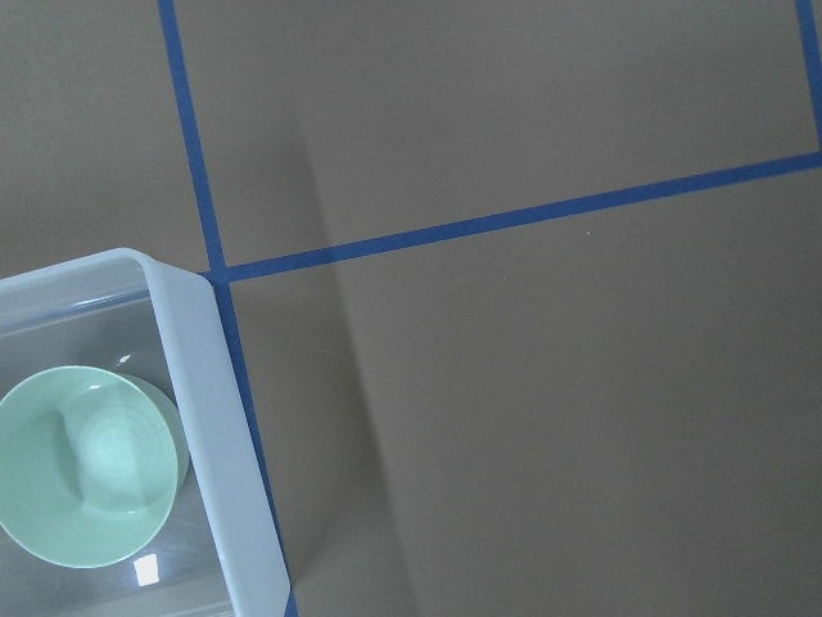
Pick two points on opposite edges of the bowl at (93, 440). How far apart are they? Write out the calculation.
Actual span ≈ 12.2 cm
Opposite edges: (94, 368), (94, 567)
Apparent span = 567 − 368 = 199 px
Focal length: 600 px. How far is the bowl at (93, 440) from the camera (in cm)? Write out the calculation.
Distance from the camera = focal length × actual span / apparent span = 600 × 12.2 / 199 = 36.8 cm
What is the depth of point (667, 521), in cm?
38.7
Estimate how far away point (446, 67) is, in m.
0.381
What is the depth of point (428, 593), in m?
0.393
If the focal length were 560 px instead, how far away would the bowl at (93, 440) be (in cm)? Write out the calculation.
Distance from the camera = focal length × actual span / apparent span = 560 × 12.2 / 199 = 34.3 cm
